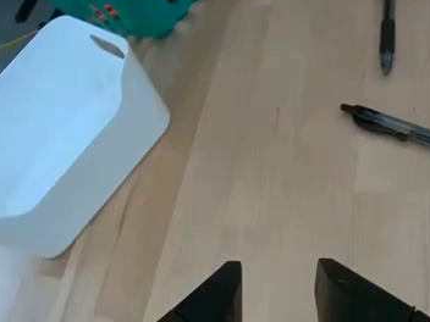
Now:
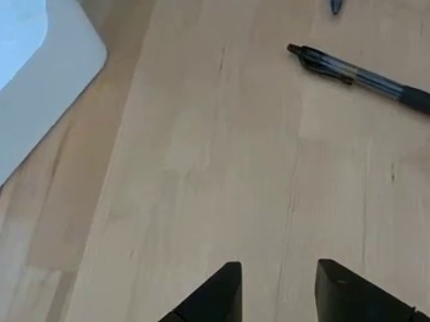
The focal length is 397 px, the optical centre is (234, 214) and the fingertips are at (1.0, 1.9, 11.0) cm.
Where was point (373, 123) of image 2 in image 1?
out of view
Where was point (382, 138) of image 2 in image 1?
out of view
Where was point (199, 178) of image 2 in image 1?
[257, 233]
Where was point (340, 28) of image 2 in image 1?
[392, 87]
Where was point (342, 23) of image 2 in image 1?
[394, 82]
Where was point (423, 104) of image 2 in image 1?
out of view
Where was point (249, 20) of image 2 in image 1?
[303, 82]
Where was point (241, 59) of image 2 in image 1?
[295, 118]
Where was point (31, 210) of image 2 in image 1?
[100, 262]
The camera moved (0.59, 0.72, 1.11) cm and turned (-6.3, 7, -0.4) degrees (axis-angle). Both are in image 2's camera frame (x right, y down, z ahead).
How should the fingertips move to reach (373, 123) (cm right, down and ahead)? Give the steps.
Match in image 1: out of view, so can't triangulate
Estimated depth: about 25.2 cm
Right of the camera = (x - centre x) * depth / focal length = (373 - 234) * 25.2 / 397 = 8.8 cm
Down from the camera = (y - centre y) * depth / focal length = (123 - 214) * 25.2 / 397 = -5.8 cm
Offset = (right, down, depth) - fingertips = (8.8, -5.8, 25.2) - (1.0, 1.9, 11.0) = (7.8, -7.7, 14.2) cm
Between the fingers? no
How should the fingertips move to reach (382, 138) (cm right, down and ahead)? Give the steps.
Match in image 1: out of view, so can't triangulate
Estimated depth: about 24.7 cm
Right of the camera = (x - centre x) * depth / focal length = (382 - 234) * 24.7 / 397 = 9.2 cm
Down from the camera = (y - centre y) * depth / focal length = (138 - 214) * 24.7 / 397 = -4.7 cm
Offset = (right, down, depth) - fingertips = (9.2, -4.7, 24.7) - (1.0, 1.9, 11.0) = (8.2, -6.6, 13.7) cm
Between the fingers? no
